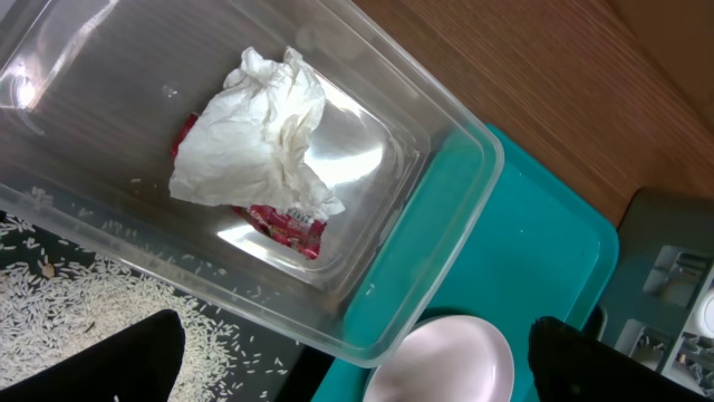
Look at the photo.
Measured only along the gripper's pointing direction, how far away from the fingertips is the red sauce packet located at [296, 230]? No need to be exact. 17 centimeters
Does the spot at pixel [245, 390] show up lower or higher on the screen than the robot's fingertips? lower
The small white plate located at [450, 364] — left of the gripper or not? nope
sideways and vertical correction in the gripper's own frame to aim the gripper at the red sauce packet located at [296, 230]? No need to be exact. 5 centimeters to the left, then 7 centimeters down
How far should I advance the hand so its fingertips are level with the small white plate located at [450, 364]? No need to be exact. 21 centimeters
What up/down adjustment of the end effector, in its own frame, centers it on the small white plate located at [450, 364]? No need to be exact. 27 centimeters down
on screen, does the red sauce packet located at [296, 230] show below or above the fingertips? above
